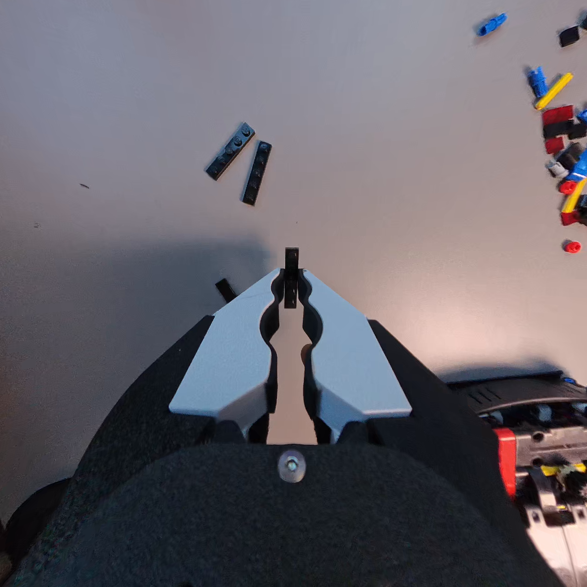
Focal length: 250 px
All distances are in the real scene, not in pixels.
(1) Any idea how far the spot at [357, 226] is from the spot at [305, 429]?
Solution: 15.8 cm
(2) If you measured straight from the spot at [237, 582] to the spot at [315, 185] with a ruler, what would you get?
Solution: 17.5 cm
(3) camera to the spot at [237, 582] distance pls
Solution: 3.7 cm
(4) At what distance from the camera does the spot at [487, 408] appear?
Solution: 15.4 cm
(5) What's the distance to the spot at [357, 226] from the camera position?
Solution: 16.9 cm
